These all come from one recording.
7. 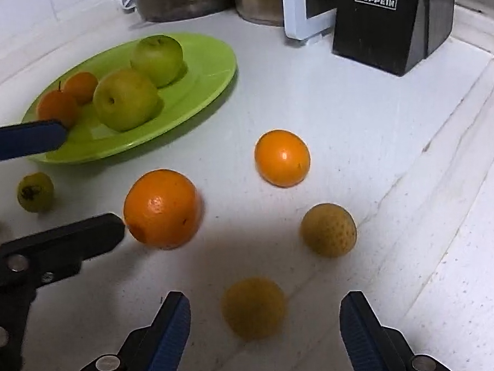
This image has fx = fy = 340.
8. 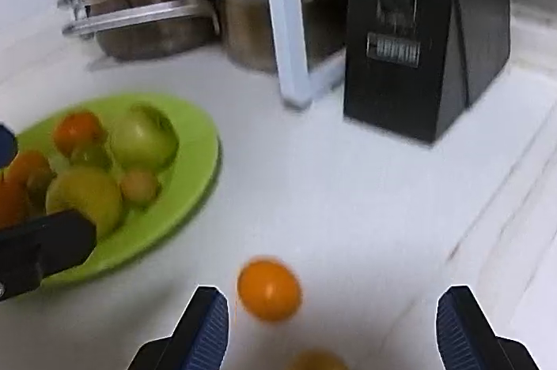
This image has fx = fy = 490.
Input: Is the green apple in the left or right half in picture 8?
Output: Left.
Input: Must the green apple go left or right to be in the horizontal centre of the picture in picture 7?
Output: Right.
